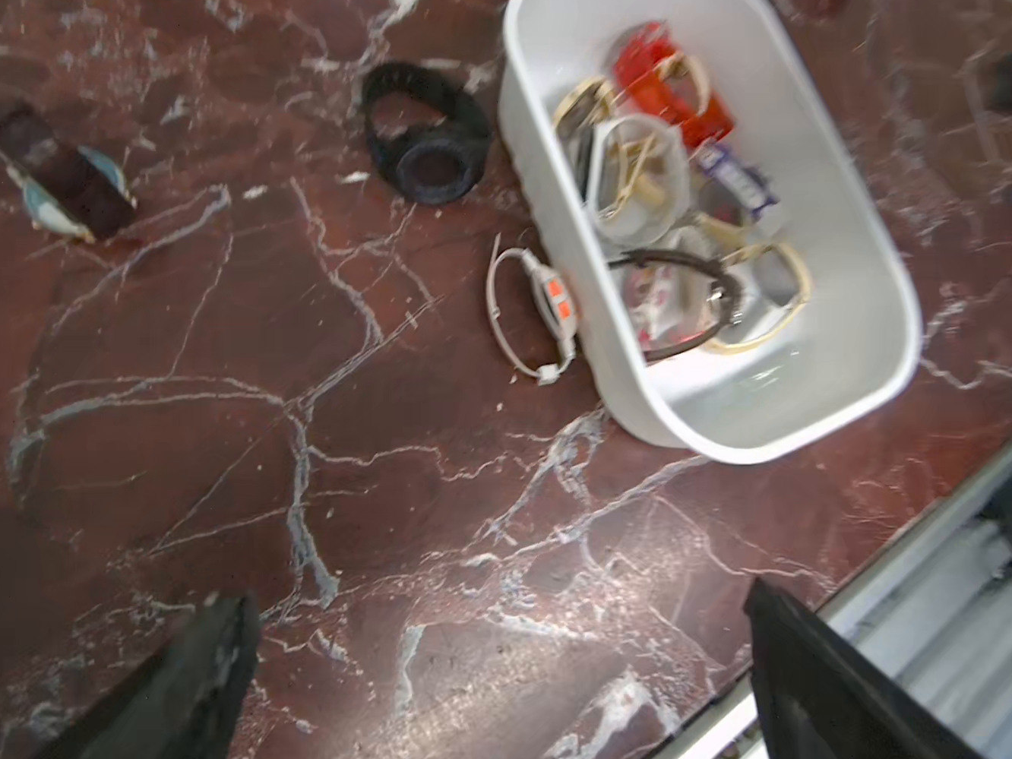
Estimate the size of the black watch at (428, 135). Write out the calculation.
Physical span: about 8.1 cm
Edge pixels: (401, 62), (453, 200)
Span in pixels = sqrt((453 - 401)^2 + (200 - 62)^2) = 147 px
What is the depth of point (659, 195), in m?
0.29
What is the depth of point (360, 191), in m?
0.27
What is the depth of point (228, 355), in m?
0.23
